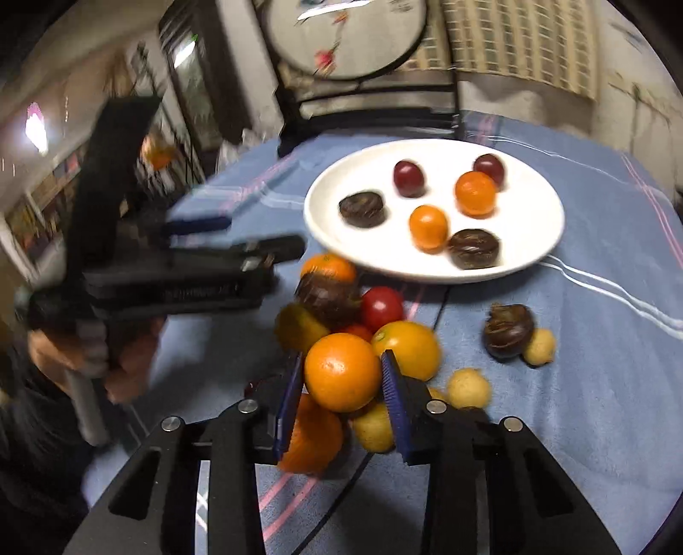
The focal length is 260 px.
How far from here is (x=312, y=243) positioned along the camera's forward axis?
25.9 centimetres

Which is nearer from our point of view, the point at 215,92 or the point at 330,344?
the point at 330,344

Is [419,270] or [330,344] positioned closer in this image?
[330,344]

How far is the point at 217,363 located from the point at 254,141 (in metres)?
1.294

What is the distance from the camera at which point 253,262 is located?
0.110m

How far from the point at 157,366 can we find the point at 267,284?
18.8 cm

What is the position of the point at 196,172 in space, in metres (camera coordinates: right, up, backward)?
(-1.255, 1.007, -1.825)

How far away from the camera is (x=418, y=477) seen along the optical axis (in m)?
0.112

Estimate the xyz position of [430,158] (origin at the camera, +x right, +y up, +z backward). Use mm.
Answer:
(115, 175, -303)

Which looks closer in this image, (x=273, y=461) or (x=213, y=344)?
(x=273, y=461)

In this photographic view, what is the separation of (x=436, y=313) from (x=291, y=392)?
0.123 metres

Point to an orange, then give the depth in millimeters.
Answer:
[342, 370], 110 millimeters

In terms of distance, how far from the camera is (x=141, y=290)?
0.277 feet

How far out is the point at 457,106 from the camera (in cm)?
31.1

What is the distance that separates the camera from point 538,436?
100 mm

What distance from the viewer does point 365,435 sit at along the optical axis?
0.404 ft

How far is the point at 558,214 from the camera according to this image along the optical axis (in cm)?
16.4
